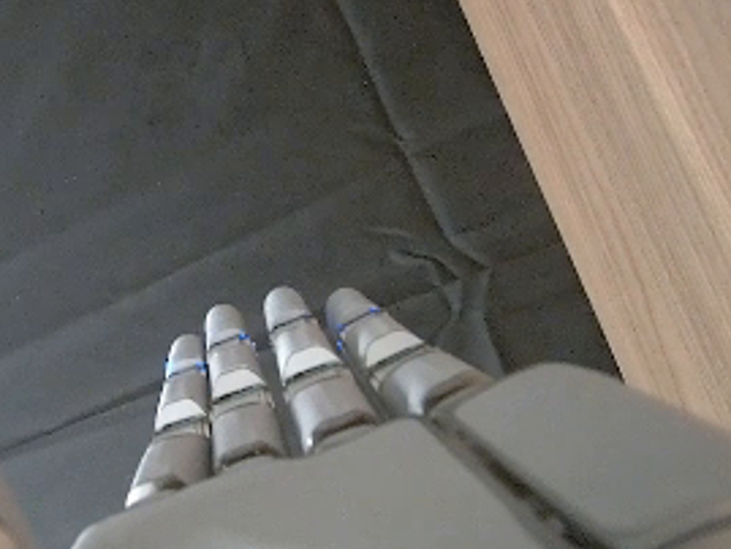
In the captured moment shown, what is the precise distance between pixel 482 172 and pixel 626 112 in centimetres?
15.2

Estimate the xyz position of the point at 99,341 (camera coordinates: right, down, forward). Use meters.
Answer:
(-0.242, 0.056, 0.517)

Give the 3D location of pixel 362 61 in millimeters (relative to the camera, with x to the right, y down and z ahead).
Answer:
(-9, -175, 581)

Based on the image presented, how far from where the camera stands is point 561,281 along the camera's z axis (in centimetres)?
53.5

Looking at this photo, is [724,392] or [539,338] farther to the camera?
[539,338]

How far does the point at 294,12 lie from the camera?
594mm

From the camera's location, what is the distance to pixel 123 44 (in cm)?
59.1

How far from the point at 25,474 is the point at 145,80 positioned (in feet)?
1.23

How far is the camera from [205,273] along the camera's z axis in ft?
1.75

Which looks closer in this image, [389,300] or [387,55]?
[389,300]

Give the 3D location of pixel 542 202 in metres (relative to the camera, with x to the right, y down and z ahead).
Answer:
(0.126, -0.050, 0.549)

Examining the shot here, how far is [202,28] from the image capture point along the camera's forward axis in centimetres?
59.3

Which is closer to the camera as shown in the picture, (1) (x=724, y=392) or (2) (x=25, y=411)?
(1) (x=724, y=392)

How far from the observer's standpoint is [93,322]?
0.52 meters

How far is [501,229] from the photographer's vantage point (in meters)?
0.54

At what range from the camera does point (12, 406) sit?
0.50m

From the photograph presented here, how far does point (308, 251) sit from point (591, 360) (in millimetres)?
220

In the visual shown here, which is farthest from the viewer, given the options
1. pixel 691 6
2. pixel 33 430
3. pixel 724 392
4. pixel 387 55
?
pixel 387 55

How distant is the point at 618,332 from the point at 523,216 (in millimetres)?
104

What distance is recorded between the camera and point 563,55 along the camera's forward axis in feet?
1.50

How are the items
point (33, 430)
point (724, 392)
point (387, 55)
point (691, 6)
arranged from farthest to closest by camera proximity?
point (387, 55)
point (33, 430)
point (724, 392)
point (691, 6)

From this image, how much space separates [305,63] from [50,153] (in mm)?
266

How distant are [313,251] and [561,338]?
0.19 meters
